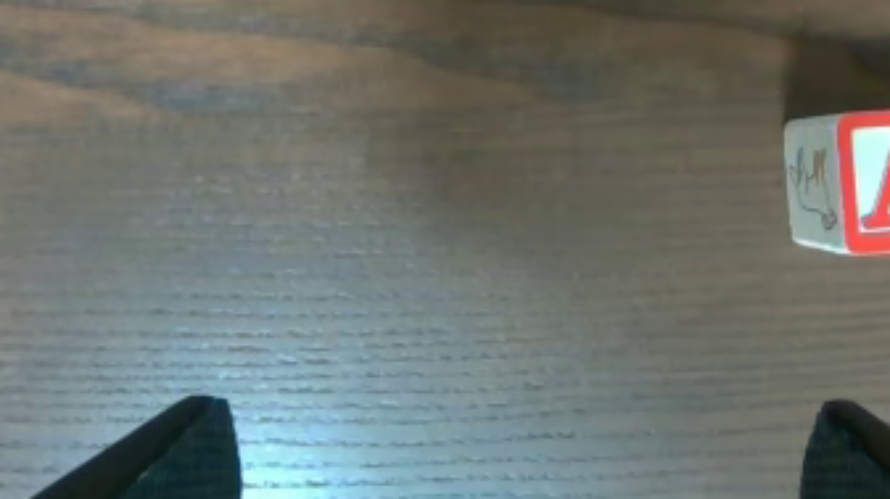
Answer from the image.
Along the approach direction, how far is the cube at (880, 165) past the fingertips (mm)? Answer: ~89 mm
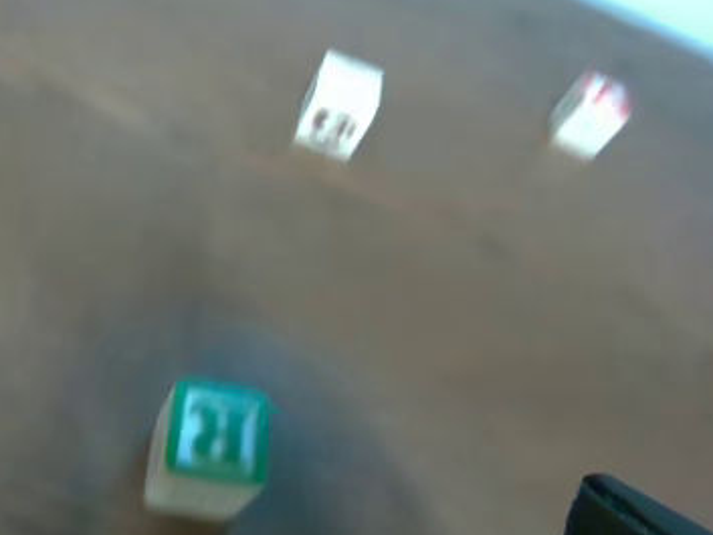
Along the approach direction, how far is the cube at (344, 95) past the fingertips (mm)? Answer: ~243 mm
